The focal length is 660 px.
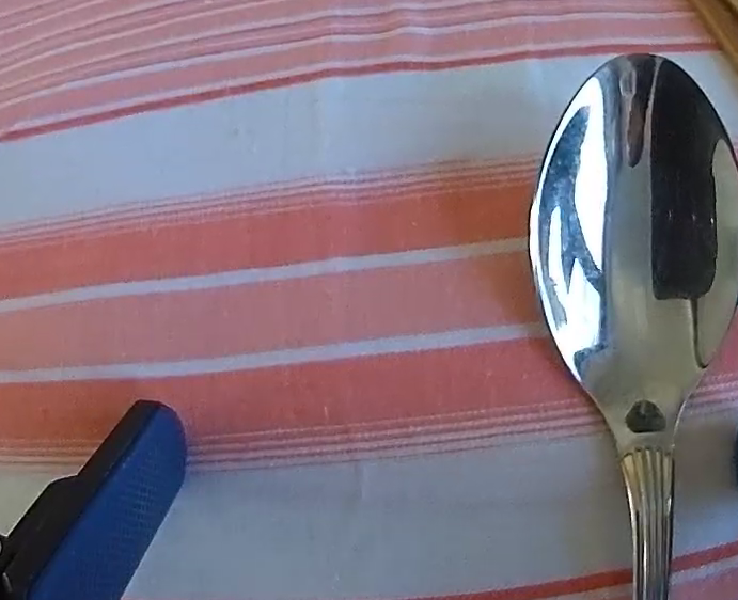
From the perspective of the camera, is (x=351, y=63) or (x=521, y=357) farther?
(x=351, y=63)

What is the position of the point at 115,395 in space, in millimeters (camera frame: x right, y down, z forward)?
(-50, 20, 124)

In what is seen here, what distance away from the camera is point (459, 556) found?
105 mm

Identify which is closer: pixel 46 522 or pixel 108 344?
pixel 46 522

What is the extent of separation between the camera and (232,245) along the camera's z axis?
0.131 m

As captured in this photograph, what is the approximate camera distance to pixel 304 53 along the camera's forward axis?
146 mm

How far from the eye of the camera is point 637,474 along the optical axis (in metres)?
0.103

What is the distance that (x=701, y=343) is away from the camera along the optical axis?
0.102m

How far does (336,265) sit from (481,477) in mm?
48

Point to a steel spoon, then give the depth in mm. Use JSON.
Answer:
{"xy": [638, 243], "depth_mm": 104}

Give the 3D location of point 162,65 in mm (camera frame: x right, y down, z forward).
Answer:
(-53, -56, 151)

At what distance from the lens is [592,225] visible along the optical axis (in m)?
0.106

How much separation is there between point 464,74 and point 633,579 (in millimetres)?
108

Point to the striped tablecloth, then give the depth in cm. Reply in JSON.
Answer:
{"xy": [140, 115], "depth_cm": 14.6}

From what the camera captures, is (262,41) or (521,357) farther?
(262,41)

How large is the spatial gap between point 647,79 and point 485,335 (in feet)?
0.179

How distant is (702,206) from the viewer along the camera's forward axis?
0.102 m

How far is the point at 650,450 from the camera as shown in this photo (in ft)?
0.339

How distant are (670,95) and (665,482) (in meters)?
0.068
